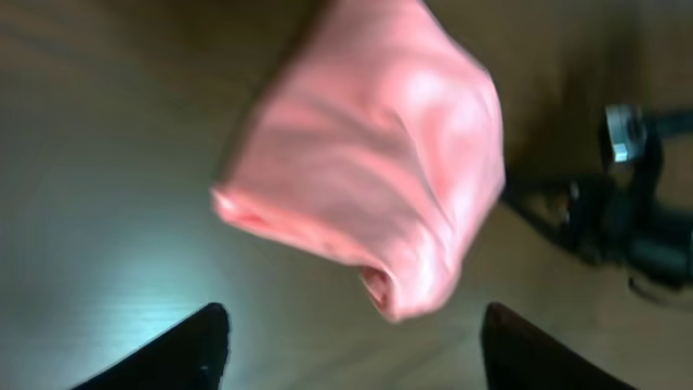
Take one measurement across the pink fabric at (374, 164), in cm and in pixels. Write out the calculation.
Actual size ~ 15.0 cm
Edge pixels: (321, 254), (450, 40)
Size in the image = sqrt((450 - 321)**2 + (254 - 40)**2) = 250 px
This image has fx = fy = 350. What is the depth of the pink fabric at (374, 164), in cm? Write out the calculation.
Depth = focal length * actual size / size in the image = 350 * 15.0 / 250 = 21.0 cm
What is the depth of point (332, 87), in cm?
20.9
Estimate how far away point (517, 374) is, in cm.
7.7
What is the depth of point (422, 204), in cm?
19.7
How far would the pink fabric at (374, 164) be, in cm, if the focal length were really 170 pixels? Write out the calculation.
Depth = focal length * actual size / size in the image = 170 * 15.0 / 250 = 10.2 cm
